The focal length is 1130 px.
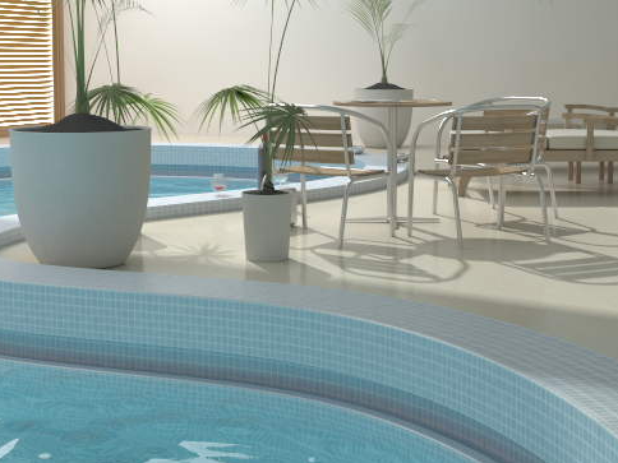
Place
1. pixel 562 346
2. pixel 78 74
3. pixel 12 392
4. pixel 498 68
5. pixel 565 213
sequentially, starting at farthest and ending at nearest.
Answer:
pixel 498 68 → pixel 565 213 → pixel 78 74 → pixel 12 392 → pixel 562 346

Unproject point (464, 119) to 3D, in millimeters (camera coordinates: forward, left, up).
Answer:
(5812, -799, 579)

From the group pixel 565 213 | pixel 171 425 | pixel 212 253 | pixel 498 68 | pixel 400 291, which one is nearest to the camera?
pixel 171 425

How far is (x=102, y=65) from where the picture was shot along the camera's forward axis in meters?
14.9

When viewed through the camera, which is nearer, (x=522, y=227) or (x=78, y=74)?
(x=78, y=74)

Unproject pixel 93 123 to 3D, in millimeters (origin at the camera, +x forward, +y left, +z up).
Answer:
(5198, 993, 501)

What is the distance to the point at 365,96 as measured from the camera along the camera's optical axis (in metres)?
12.2

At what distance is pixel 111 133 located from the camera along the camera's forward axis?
5.05 m

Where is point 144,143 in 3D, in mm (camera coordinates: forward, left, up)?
(5234, 762, 409)

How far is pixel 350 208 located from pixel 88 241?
2.59 metres

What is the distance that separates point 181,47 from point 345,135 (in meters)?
8.91

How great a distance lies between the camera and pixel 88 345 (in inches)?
181

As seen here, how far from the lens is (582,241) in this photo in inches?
238

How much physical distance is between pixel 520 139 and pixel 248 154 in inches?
229

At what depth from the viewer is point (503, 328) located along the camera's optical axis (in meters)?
3.77

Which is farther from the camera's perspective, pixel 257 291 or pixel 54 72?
pixel 54 72

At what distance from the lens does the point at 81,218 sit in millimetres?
5082

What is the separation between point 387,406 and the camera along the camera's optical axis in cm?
401

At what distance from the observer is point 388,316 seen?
3.94 meters

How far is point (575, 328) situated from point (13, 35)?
38.6 ft

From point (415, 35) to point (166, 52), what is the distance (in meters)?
3.35

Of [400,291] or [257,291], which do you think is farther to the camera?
[400,291]

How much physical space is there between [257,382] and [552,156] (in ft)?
13.9
